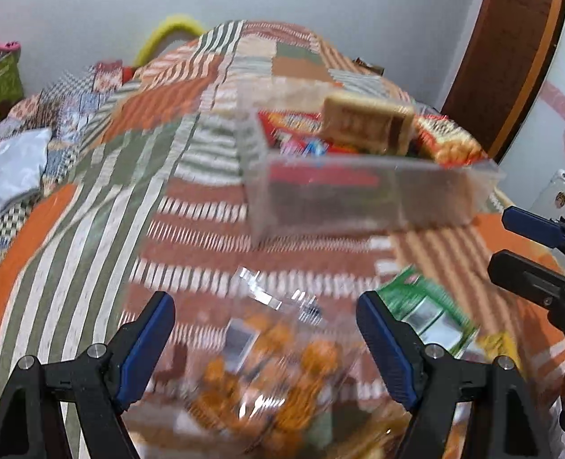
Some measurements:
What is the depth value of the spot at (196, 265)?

around 18.1cm

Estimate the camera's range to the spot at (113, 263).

around 16.8cm

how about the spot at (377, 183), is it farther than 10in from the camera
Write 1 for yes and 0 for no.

0

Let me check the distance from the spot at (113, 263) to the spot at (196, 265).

around 6.2cm

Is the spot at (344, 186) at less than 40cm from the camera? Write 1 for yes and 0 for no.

1

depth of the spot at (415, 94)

around 188.1cm

